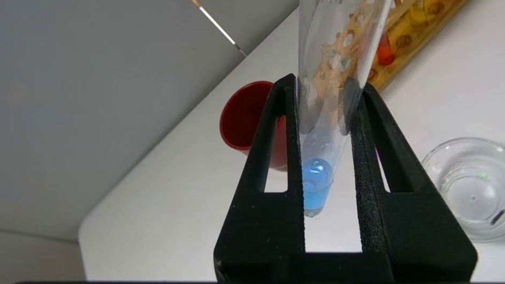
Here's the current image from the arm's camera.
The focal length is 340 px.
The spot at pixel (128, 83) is 0.108 m above the table.
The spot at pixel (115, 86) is 0.119 m above the table.
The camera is 0.365 m above the table.
